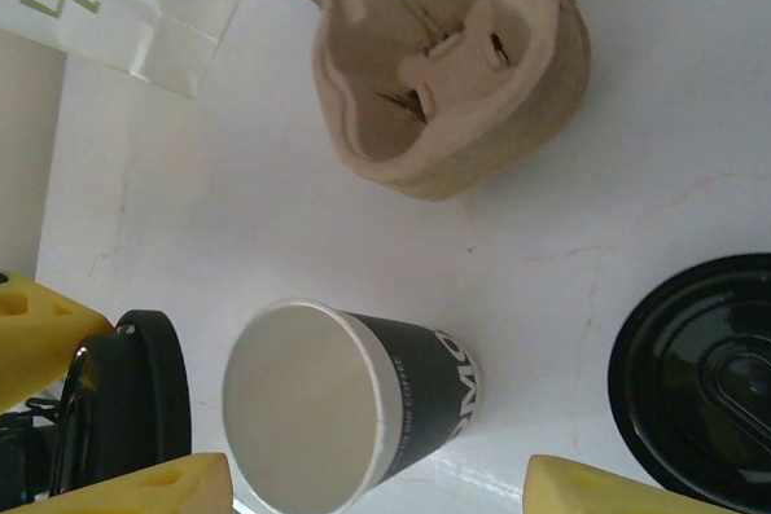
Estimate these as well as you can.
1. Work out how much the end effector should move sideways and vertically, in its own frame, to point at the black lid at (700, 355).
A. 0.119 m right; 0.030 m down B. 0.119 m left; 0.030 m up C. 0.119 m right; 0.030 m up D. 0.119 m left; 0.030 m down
A
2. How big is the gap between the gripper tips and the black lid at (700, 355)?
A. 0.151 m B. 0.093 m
A
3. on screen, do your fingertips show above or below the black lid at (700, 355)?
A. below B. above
A
